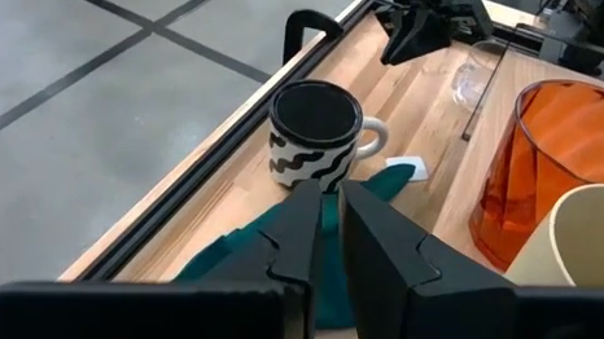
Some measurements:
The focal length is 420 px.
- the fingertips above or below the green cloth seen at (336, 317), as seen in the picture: above
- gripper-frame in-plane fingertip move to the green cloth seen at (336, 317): 1 inch to the right, 9 inches down
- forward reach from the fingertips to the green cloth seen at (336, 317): 7 inches
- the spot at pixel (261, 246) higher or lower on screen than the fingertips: lower
